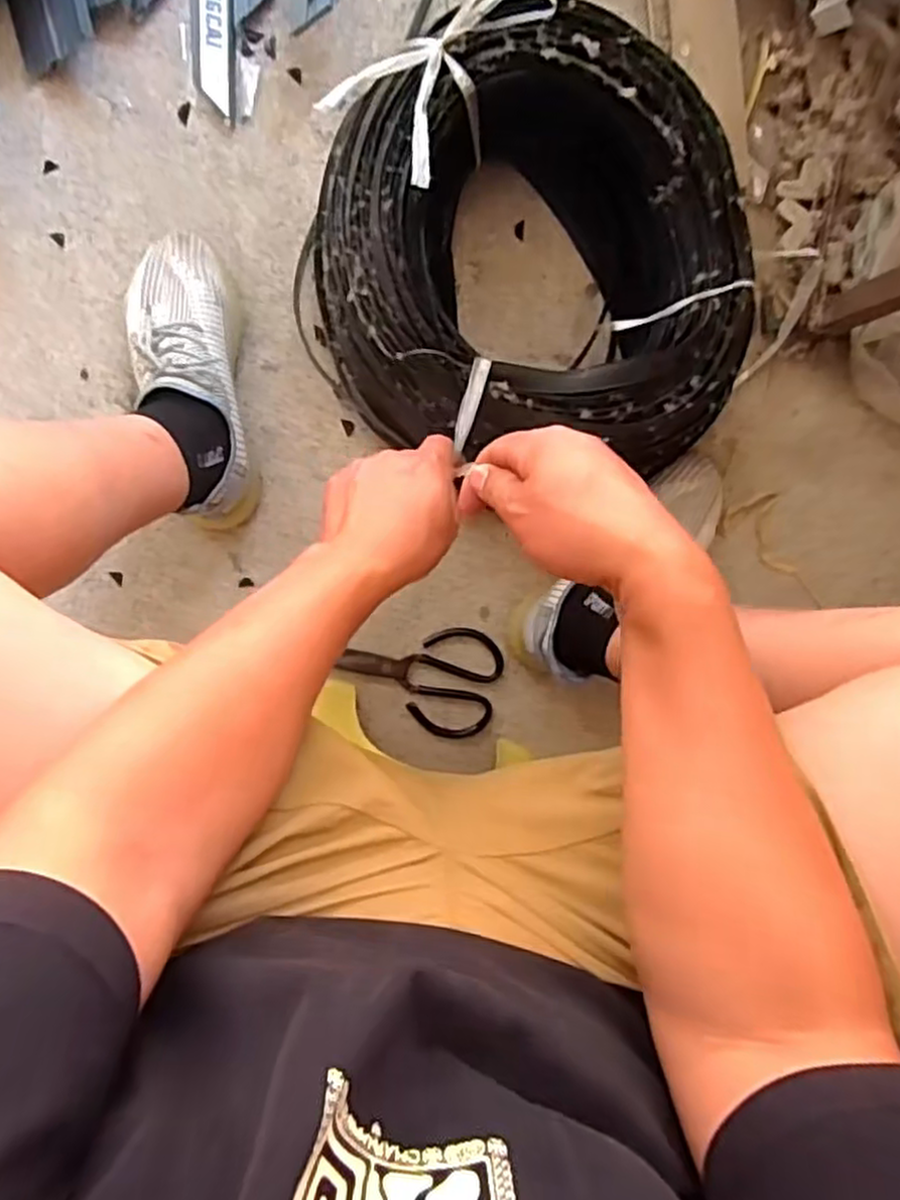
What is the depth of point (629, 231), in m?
0.610
